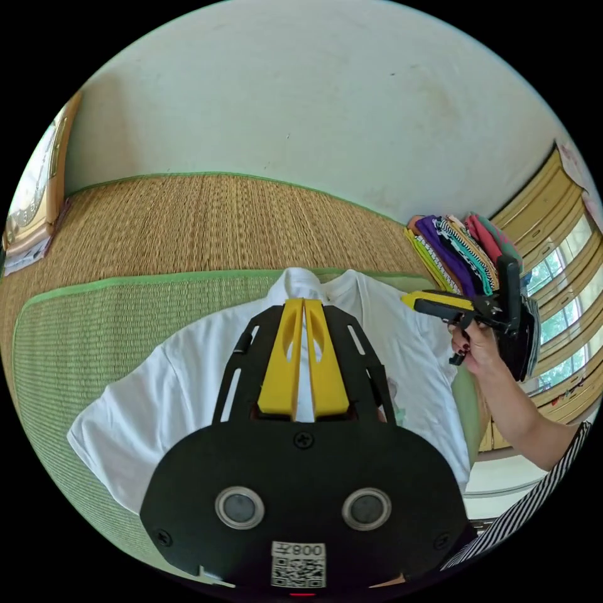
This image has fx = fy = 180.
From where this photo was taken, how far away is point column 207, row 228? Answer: 228 millimetres
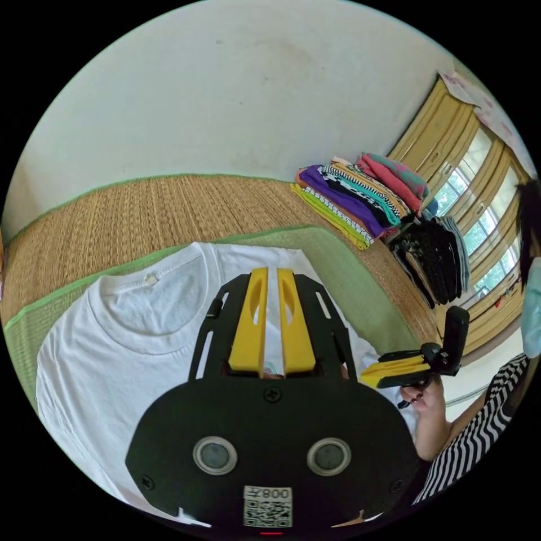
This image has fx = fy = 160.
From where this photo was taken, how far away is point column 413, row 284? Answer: 589 millimetres
